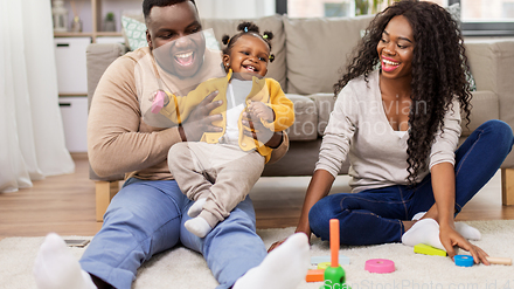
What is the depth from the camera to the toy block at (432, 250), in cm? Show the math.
Edges: (413, 247), (446, 253)
True size across the line of sight ≈ 8.5 cm
Apparent size = √((446 - 413)² + (253 - 247)²) = 34 px
Focal length ≈ 500 px
Distance from the camera = focal length × true size / apparent size = 500 × 8.5 / 34 = 125.0 cm
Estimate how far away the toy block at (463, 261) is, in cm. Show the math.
Edges: (453, 260), (473, 261)
True size across the line of sight ≈ 4.7 cm
Apparent size = √((473 - 453)² + (261 - 260)²) = 20 px
Distance from the camera = focal length × true size / apparent size = 500 × 4.7 / 20 = 117.5 cm
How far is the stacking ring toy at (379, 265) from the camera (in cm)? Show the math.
Edges: (364, 266), (394, 266)
True size across the line of sight ≈ 7.1 cm
Apparent size = 394 - 364 = 30 px
Distance from the camera = focal length × true size / apparent size = 500 × 7.1 / 30 = 118.3 cm
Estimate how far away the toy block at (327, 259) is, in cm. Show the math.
Edges: (310, 259), (349, 259)
True size across the line of sight ≈ 9.8 cm
Apparent size = 349 - 310 = 39 px
Distance from the camera = focal length × true size / apparent size = 500 × 9.8 / 39 = 125.6 cm
